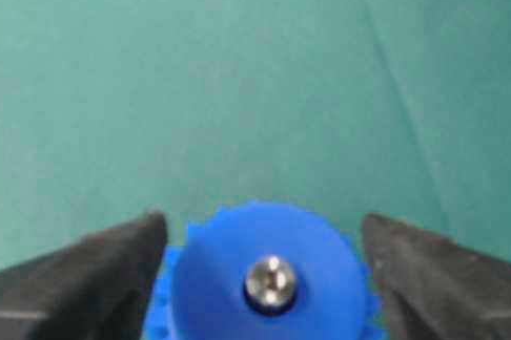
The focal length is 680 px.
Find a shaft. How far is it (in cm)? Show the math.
Location: (270, 279)
Endpoints: (250, 307), (291, 266)
Apparent size = √((291 - 250)² + (307 - 266)²) = 58 px
Actual size ≈ 1.4 cm
Distance from the camera = focal length · actual size / apparent size = 680 · 1.4 / 58 = 16.4 cm
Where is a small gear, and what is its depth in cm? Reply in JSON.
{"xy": [267, 311], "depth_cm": 16.2}
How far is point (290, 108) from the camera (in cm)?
24.7
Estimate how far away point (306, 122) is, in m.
0.24
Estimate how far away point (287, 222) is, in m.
0.17
